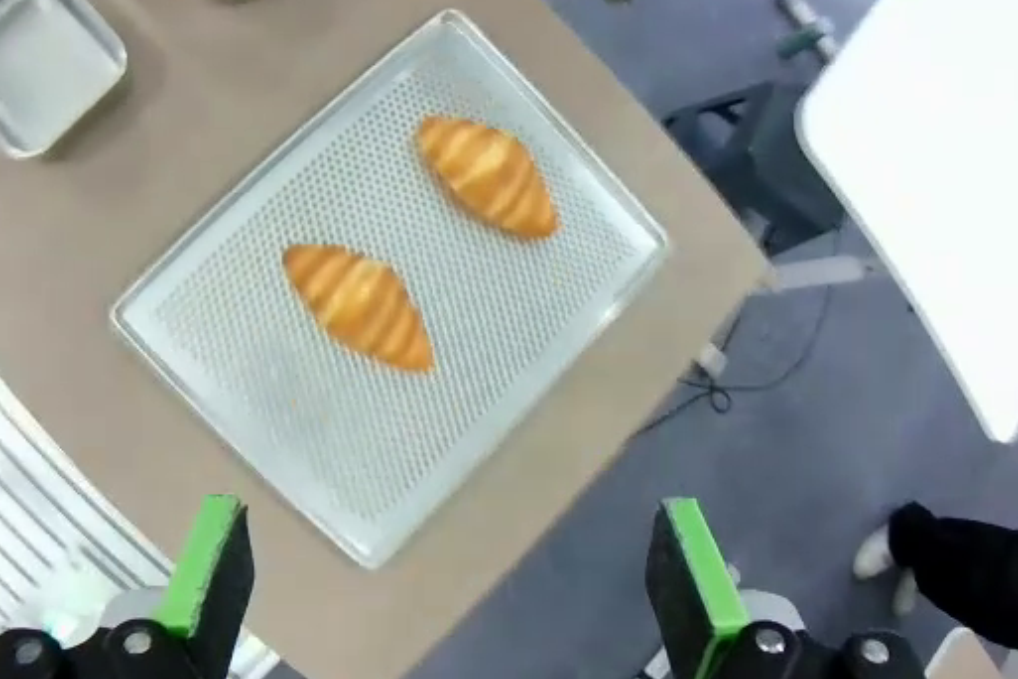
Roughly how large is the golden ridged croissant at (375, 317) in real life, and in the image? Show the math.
True size ≈ 14.0 cm
Edge pixels: (303, 245), (427, 368)
Size in the image = √((427 - 303)² + (368 - 245)²) = 175 px
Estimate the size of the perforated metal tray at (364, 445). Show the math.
True size ≈ 40.6 cm
Edge pixels: (236, 447), (561, 122)
Size in the image = √((561 - 236)² + (447 - 122)²) = 460 px
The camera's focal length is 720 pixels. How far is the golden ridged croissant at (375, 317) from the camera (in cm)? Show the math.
Distance from the camera = focal length × true size / size in the image = 720 × 14.0 / 175 = 57.6 cm
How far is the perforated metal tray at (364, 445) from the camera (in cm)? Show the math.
Distance from the camera = focal length × true size / size in the image = 720 × 40.6 / 460 = 63.5 cm
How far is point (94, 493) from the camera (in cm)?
65.4
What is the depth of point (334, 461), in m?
0.579
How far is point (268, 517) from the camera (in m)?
0.566
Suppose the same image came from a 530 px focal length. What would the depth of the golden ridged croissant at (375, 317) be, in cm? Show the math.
Distance from the camera = focal length × true size / size in the image = 530 × 14.0 / 175 = 42.4 cm
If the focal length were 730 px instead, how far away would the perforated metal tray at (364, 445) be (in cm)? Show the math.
Distance from the camera = focal length × true size / size in the image = 730 × 40.6 / 460 = 64.4 cm
